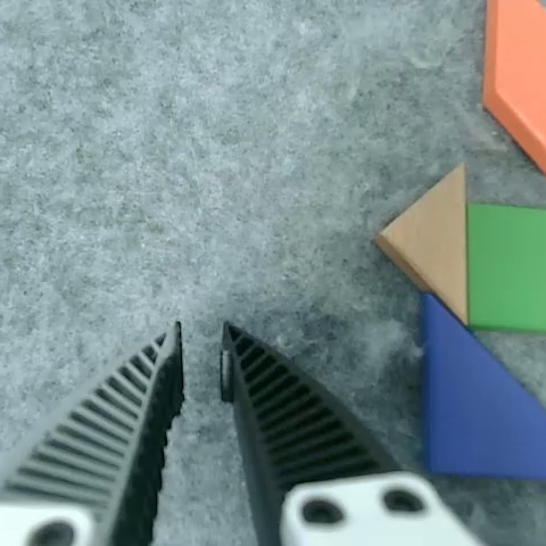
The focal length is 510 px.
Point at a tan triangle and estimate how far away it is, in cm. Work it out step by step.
Position in the image: (436, 238)
Edge pixels: (377, 244), (465, 243)
Size in pixels = √((465 - 377)² + (244 - 243)²) = 88 px
Real size ≈ 2.4 cm
Distance = focal length × real size / size in pixels = 510 × 2.4 / 88 = 13.9 cm
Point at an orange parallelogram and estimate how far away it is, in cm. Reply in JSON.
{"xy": [530, 80], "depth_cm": 15.6}
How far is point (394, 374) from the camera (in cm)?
14.8
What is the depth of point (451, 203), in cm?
14.8
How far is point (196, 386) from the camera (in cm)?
14.9
